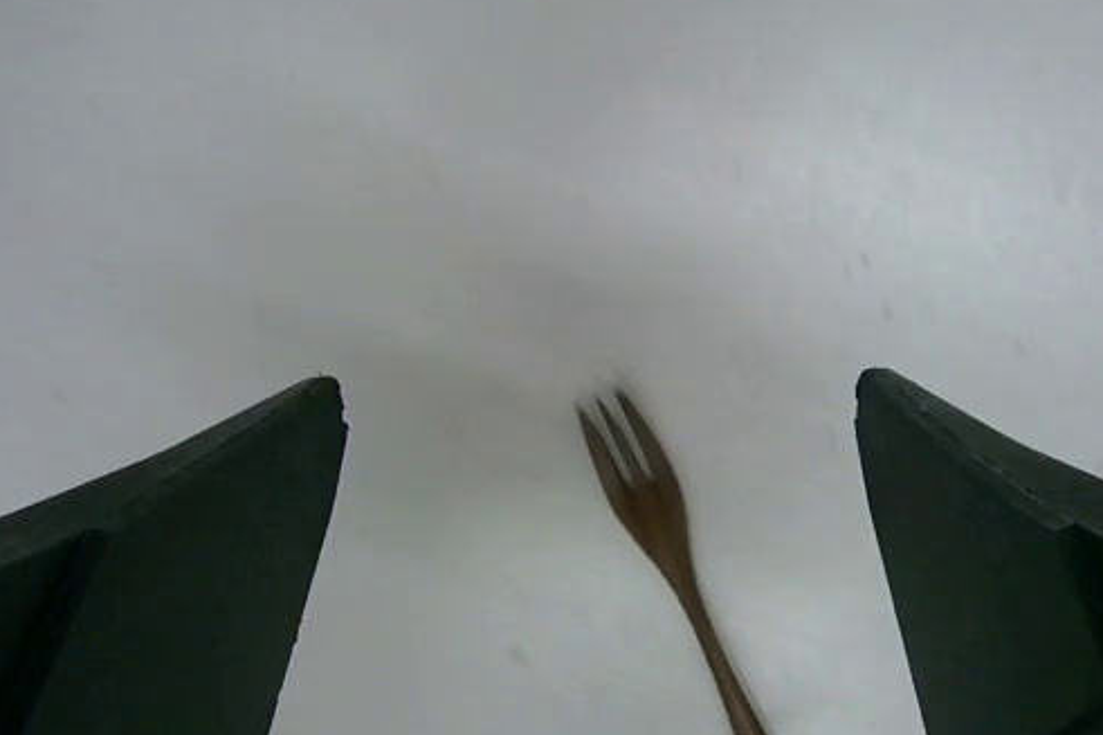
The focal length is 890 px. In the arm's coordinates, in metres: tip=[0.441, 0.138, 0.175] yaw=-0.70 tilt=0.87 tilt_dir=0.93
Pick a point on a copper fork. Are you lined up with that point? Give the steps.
Copper fork: pixel (641, 486)
Going straight down, the gripper lands at: (644, 336)
Error right in the picture ≈ -0.002 m
Error up in the picture ≈ -0.051 m
Picture right, in the arm's axes = (cos(yaw), sin(yaw)) = (cos(-0.70), sin(-0.70)) = (0.765, -0.644)
Picture up, in the arm's axes = (-sin(yaw), cos(yaw)) = (0.644, 0.765)
Move = error right × picture right + error up × picture up = -0.002 × (0.765, -0.644) + (-0.051) × (0.644, 0.765) = (-0.034, -0.038) m
Goal = tip + move = (0.441, 0.138) + (-0.034, -0.038) = (0.407, 0.100) m
Distance to move = √((-0.034)² + (-0.038)²) = 0.051 m
Lined up (within 0.02 m)? 0.051 ≥ 0.02, so no
